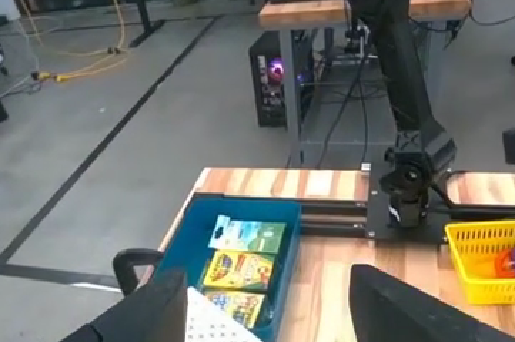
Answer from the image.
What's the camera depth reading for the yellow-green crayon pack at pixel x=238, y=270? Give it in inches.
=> roughly 27.4 inches
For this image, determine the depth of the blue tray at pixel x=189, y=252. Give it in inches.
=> roughly 29.2 inches
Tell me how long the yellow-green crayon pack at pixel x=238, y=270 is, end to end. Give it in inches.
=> roughly 3.9 inches
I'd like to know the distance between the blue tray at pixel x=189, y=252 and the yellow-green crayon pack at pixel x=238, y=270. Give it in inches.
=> roughly 3.7 inches
